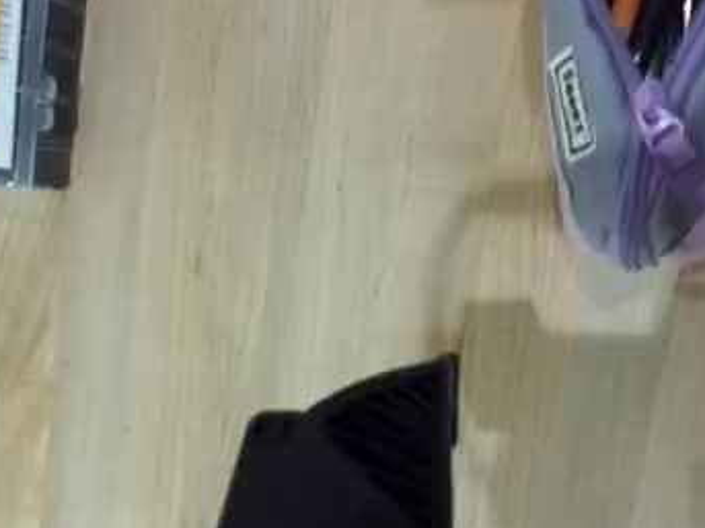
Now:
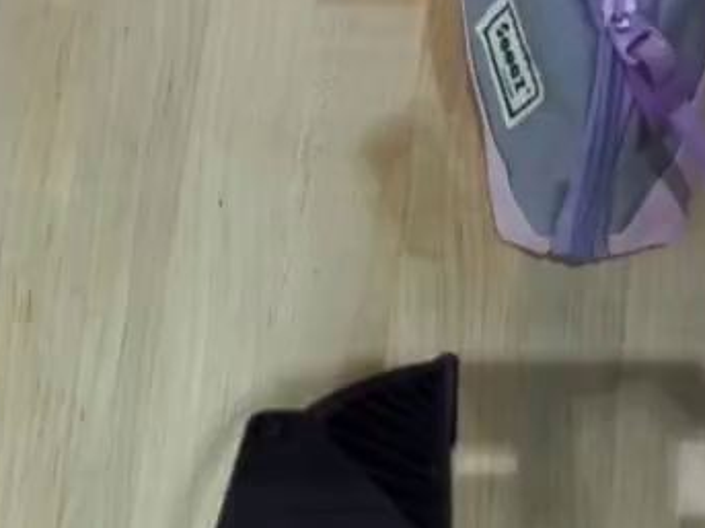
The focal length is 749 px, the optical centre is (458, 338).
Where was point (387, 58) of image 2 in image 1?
[483, 59]
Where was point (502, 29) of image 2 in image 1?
[568, 75]
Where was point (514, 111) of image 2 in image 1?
[574, 149]
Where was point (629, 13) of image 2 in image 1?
[657, 108]
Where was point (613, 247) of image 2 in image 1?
[661, 263]
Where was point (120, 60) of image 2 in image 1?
[260, 54]
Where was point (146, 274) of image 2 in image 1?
[282, 244]
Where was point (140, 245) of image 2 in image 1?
[278, 220]
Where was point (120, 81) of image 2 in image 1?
[260, 73]
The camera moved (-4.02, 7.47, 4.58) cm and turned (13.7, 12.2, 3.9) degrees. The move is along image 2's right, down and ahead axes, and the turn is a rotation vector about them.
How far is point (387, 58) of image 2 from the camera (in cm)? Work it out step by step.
Same point in image 1: (483, 59)
Lens distortion: small
Corrected for the turn = (483, 59) rotated by (-13.7, -12.2, -3.9) degrees = (312, 251)
Disparity in y = 251 - 58 = 193 px
Pixels from centre = 251 - 338 = -87 px
Depth = (focal length * move down - pixels from centre * move ahead) / disparity = (749 * 7.47 - (-87) * 4.58) / 193 = (5595.03 - (-398.46)) / 193 = 5993.49 / 193 = 31.1 cm
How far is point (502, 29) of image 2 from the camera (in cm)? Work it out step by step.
Same point in image 1: (568, 75)
Lens distortion: small
Corrected for the turn = (568, 75) rotated by (-13.7, -12.2, -3.9) degrees = (394, 264)
Disparity in y = 264 - 29 = 235 px
Pixels from centre = 264 - 338 = -74 px
Depth = (focal length * move down - pixels from centre * move ahead) / disparity = (749 * 7.47 - (-74) * 4.58) / 235 = (5595.03 - (-338.92)) / 235 = 5933.95 / 235 = 25.3 cm
